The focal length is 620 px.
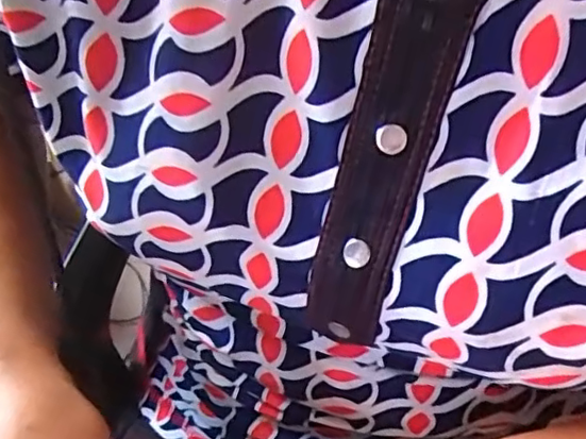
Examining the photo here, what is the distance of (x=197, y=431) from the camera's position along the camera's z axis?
1.297 feet

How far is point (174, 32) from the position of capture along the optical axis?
0.712ft

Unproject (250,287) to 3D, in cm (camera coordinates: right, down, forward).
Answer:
(-1.8, 2.9, 25.8)

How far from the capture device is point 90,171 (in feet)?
0.852

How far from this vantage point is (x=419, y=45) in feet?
0.648

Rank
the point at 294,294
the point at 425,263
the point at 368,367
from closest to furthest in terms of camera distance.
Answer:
the point at 425,263 < the point at 294,294 < the point at 368,367

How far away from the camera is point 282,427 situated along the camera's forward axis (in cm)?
35.6

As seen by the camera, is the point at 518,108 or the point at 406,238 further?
the point at 406,238

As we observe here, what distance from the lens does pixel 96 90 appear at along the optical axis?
9.42 inches

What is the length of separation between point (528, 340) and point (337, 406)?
0.123m

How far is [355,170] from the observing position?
22.1 centimetres

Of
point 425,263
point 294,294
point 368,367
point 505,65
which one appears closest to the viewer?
point 505,65

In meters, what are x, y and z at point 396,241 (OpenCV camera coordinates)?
(0.037, 0.008, 0.224)

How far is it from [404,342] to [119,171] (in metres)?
0.132

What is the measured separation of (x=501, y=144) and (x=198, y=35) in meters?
0.107

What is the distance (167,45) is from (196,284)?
106 mm

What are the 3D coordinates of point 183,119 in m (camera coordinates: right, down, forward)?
(-0.039, -0.035, 0.227)

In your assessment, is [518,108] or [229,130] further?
[229,130]

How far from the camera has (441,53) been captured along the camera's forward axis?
0.198 metres

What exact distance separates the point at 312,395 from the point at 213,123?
0.502 ft

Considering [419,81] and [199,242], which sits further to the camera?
[199,242]

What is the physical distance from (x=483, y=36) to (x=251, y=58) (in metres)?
0.075

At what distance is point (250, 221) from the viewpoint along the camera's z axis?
0.785 feet
